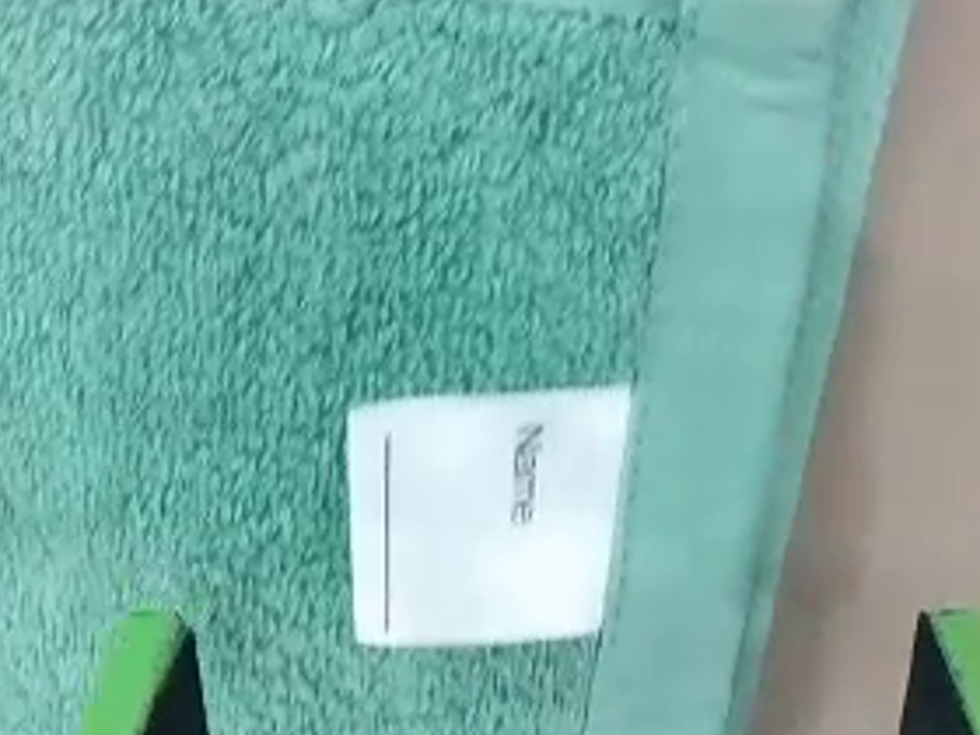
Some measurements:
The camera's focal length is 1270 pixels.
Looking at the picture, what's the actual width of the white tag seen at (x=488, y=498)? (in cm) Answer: Around 3.2 cm across.
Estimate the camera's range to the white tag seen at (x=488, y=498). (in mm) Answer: Approximately 146 mm.
